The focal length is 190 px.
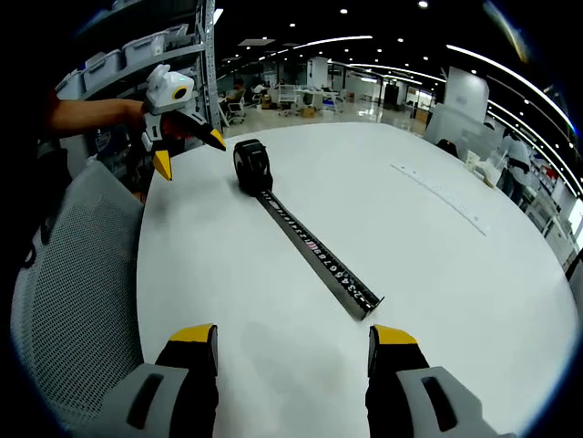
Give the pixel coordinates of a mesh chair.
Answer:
(74, 275)

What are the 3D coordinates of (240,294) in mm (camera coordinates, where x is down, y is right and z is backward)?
(64, -57, -190)

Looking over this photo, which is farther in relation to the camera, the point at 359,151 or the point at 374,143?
the point at 374,143

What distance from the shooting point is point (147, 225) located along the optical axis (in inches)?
10.67

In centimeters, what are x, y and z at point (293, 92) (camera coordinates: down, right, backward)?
(-356.8, -2.6, -395.9)

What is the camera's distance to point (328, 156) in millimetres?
444

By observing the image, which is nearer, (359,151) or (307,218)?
(307,218)

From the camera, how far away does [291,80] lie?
14.792ft

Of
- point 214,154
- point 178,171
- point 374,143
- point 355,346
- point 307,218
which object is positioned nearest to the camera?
point 355,346

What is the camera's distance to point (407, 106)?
393.8 cm

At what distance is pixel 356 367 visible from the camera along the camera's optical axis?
5.36 inches

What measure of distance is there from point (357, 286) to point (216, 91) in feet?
3.788

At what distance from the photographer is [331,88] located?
4.351 m

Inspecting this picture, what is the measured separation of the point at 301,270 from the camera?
0.213 metres

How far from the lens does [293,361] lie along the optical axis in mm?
142

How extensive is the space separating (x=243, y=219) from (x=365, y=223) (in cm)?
17.9

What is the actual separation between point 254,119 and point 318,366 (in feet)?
15.330

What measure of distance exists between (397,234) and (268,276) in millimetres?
192
